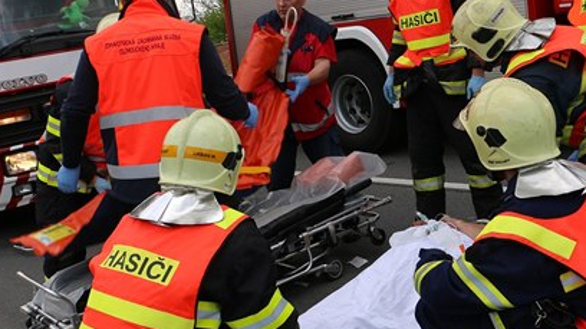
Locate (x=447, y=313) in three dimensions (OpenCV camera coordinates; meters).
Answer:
(0.45, 0.43, 2.22)

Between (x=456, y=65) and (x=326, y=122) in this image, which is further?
(x=326, y=122)

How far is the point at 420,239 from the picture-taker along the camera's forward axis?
337cm

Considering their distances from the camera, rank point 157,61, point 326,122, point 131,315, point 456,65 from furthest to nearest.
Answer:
1. point 326,122
2. point 456,65
3. point 157,61
4. point 131,315

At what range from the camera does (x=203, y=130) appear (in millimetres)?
2208

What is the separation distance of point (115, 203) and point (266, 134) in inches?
46.9

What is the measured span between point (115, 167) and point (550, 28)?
187cm

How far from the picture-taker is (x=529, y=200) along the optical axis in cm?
210

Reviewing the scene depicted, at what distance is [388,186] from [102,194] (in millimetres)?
3154

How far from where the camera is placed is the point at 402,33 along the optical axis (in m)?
4.23

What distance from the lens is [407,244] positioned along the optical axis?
3.38 metres

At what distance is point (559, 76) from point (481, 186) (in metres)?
1.37

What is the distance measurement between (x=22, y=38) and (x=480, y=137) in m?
4.45

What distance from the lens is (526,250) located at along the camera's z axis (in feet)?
6.63

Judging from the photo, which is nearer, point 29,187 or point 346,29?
point 29,187

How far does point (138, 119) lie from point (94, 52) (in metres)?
0.34

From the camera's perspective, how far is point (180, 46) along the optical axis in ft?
10.4

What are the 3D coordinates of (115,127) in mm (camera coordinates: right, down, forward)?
(-749, -158, 3203)

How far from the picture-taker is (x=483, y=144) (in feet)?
7.10

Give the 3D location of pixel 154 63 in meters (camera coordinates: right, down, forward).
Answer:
(-0.57, -0.42, 3.14)

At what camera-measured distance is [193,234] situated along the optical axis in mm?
2085

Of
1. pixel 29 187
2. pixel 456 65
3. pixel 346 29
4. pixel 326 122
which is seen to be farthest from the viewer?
pixel 346 29

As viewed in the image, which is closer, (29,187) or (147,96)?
(147,96)
